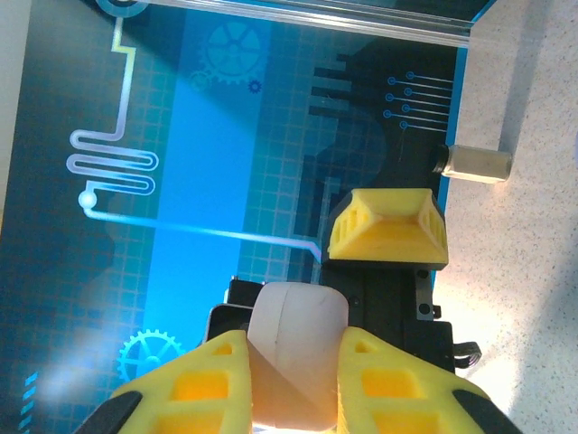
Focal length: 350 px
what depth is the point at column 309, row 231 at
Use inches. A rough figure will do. The camera is 31 in from the point at column 309, row 231.
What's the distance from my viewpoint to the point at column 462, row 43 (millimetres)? Estimated at 759 mm.
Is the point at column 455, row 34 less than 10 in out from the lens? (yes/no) No
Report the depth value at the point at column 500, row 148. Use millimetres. It's roughly 540 mm from the lens.
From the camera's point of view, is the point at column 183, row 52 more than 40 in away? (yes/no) No
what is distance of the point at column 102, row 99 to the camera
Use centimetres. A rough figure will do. Roughly 78 cm from the viewpoint.
